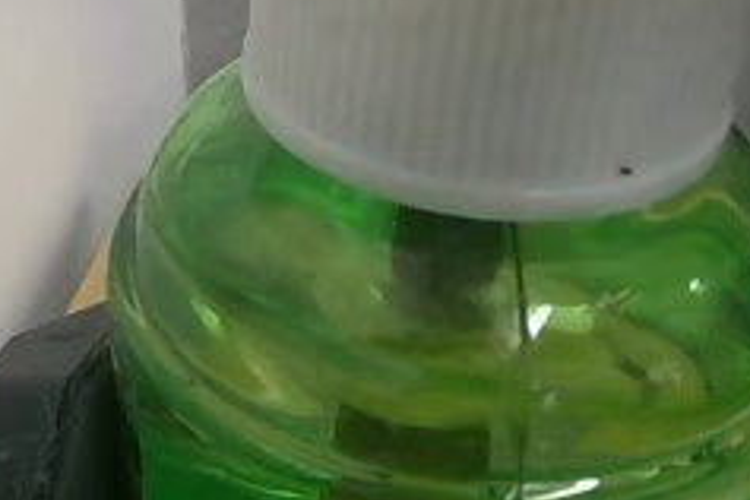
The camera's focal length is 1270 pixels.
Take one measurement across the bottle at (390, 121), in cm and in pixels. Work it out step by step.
Real size ~ 3.2 cm
Opposite edges: (172, 133), (732, 104)
Size in pixels = sqrt((732 - 172)**2 + (133 - 104)**2) = 561 px
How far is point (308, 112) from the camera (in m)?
0.065
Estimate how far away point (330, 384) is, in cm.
6.6
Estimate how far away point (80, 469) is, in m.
0.070
